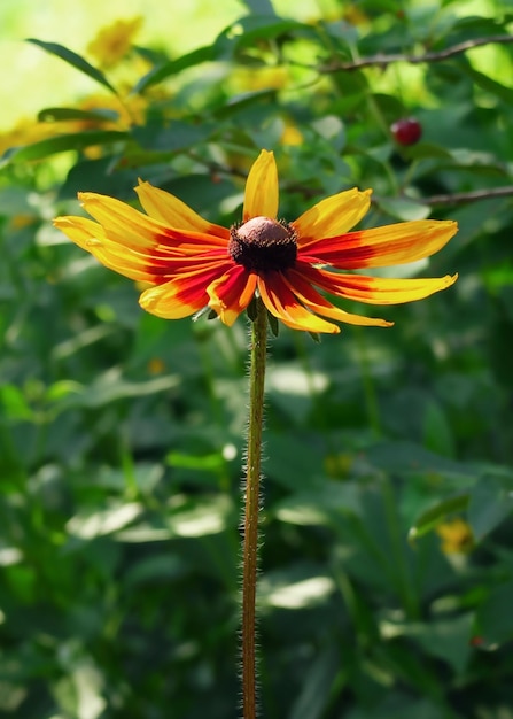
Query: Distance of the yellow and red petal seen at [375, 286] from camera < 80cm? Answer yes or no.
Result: Yes
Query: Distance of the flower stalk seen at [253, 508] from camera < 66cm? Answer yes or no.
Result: Yes
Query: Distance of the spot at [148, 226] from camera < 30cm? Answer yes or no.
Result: No
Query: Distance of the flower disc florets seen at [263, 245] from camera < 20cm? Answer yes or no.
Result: No
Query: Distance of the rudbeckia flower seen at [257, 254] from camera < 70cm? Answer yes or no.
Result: Yes
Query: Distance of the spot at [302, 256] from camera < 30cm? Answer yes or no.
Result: No
